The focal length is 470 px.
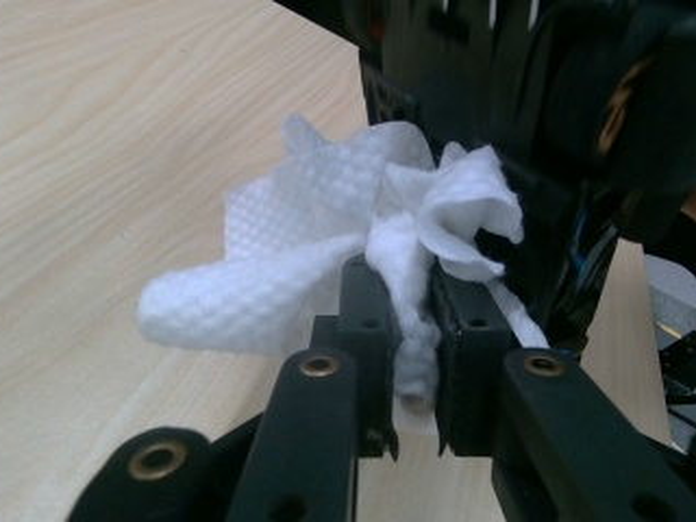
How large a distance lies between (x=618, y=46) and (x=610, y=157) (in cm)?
1.6

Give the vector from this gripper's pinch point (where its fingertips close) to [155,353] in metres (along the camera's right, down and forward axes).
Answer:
(-0.085, 0.027, 0.066)

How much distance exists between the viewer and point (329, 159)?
10.6 centimetres

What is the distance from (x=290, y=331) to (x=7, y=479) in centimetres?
10.4

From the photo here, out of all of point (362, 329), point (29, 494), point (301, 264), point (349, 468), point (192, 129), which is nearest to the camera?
point (349, 468)

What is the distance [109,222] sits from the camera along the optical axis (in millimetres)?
210

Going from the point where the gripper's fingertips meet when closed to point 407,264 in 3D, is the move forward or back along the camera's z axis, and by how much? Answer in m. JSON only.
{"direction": "back", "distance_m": 0.021}

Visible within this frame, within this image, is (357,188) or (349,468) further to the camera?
(357,188)

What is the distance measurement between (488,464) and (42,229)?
209mm

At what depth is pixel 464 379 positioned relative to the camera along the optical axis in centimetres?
7.6

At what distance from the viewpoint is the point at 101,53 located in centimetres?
28.6

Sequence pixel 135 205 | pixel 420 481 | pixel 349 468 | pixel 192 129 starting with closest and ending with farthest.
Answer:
pixel 349 468, pixel 420 481, pixel 135 205, pixel 192 129

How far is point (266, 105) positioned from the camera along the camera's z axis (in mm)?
310

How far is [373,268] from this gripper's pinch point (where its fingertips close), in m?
0.020

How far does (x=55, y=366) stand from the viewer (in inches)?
6.45

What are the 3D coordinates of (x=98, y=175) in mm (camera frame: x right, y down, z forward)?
(-118, -41, 225)

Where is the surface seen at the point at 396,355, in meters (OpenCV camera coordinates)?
(0.009, 0.017, 0.086)

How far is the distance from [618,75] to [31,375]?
0.184 meters

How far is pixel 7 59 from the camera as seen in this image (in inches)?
10.05

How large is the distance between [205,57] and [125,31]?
0.052 metres

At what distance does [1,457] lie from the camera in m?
0.143

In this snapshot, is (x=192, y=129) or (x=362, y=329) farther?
(x=192, y=129)

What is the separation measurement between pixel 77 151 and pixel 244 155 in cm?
8.3

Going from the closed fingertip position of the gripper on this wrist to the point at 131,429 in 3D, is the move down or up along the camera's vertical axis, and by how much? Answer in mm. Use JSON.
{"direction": "down", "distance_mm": 49}

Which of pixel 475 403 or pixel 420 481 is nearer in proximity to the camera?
pixel 475 403

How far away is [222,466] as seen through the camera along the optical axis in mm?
62

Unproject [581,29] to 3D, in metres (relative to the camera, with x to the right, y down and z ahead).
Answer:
(0.032, -0.031, 0.063)
